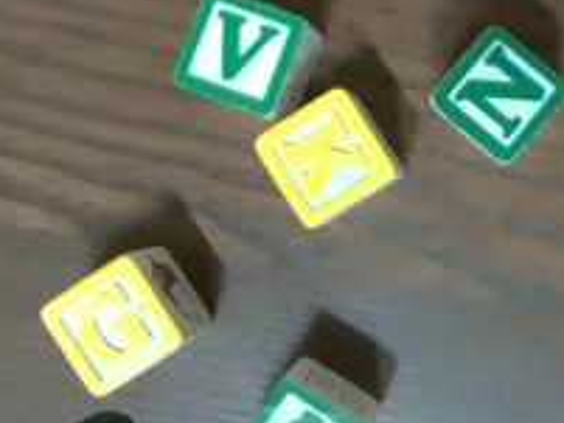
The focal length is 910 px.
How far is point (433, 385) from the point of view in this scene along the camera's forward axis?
0.289 m

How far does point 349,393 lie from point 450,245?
0.054 meters

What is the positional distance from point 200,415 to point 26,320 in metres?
0.062

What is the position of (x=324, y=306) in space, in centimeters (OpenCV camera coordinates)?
(1.4, 3.0, 29.5)

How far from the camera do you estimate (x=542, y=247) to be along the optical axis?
11.02 inches

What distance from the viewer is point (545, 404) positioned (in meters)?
0.282

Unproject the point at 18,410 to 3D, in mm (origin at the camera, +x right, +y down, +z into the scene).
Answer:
(-78, 61, 317)

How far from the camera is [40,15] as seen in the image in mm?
311

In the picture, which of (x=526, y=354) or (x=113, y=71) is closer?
(x=526, y=354)

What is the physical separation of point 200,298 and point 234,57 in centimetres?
8.0

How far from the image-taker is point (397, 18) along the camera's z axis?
287mm

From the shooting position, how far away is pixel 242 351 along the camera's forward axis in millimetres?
302

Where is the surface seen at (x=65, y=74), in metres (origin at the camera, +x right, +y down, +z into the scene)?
(-0.065, -0.044, 0.310)

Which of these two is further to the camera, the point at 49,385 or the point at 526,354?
the point at 49,385

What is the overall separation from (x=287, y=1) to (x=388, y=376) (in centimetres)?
12.3

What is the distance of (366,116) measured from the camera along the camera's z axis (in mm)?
264

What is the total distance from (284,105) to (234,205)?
0.136 ft

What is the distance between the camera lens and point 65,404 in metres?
0.314

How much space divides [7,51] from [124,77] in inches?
1.49

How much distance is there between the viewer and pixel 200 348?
0.304 m
